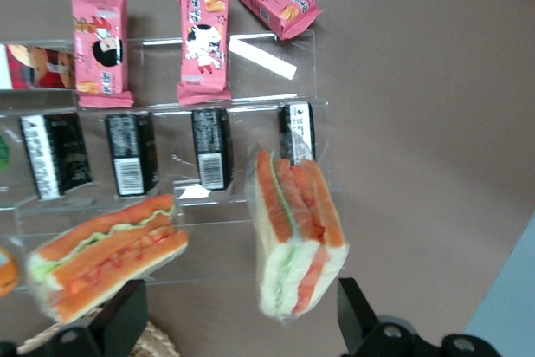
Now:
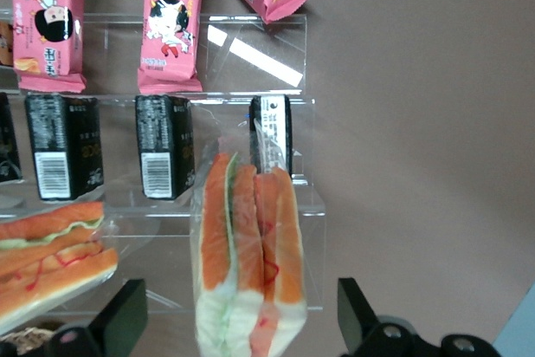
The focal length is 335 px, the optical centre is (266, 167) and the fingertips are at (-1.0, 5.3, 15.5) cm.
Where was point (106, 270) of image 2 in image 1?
[182, 246]
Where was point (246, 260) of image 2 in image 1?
[302, 223]
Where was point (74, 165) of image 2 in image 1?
[144, 167]
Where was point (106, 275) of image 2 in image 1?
[182, 250]
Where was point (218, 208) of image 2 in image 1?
[273, 191]
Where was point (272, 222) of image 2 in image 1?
[312, 199]
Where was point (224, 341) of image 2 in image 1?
[282, 287]
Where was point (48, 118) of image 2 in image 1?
[124, 131]
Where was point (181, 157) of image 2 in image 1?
[228, 156]
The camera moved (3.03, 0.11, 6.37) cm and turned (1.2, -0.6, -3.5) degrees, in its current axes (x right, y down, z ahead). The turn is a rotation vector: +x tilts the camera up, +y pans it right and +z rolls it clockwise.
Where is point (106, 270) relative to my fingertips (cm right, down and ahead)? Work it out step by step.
In image 1: (182, 246)
Lens distortion: small
Corrected for the turn = (182, 246) rotated by (-1.2, 0.6, 3.5) degrees = (180, 248)
Parallax in x = 180 - 106 = 74 px
Pixels from centre = 180 - 266 = -86 px
Depth = (focal length * move right - pixels from centre * move ahead) / parallax = (335 * 3.03 - (-86) * 6.37) / 74 = (1015.05 - (-547.82)) / 74 = 1562.87 / 74 = 21.1 cm
Right of the camera = (x - centre x) * depth / focal length = (106 - 266) * 21.1 / 335 = -10.1 cm
Down from the camera = (y - centre y) * depth / focal length = (270 - 167) * 21.1 / 335 = 6.5 cm
Offset = (right, down, depth) - fingertips = (-10.1, 6.5, 21.1) - (-1.0, 5.3, 15.5) = (-9.1, 1.2, 5.6) cm
Between the fingers? no
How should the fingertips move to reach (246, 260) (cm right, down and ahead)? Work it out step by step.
In image 1: (302, 223)
Lens distortion: small
Corrected for the turn = (302, 223) rotated by (-1.2, 0.6, 3.5) degrees = (302, 233)
Parallax in x = 302 - 246 = 56 px
Pixels from centre = 302 - 266 = 36 px
Depth = (focal length * move right - pixels from centre * move ahead) / parallax = (335 * 3.03 - 36 * 6.37) / 56 = (1015.05 - 229.32) / 56 = 785.73 / 56 = 14.0 cm
Right of the camera = (x - centre x) * depth / focal length = (246 - 266) * 14.0 / 335 = -0.8 cm
Down from the camera = (y - centre y) * depth / focal length = (260 - 167) * 14.0 / 335 = 3.9 cm
Offset = (right, down, depth) - fingertips = (-0.8, 3.9, 14.0) - (-1.0, 5.3, 15.5) = (0.2, -1.4, -1.5) cm
Between the fingers? maybe
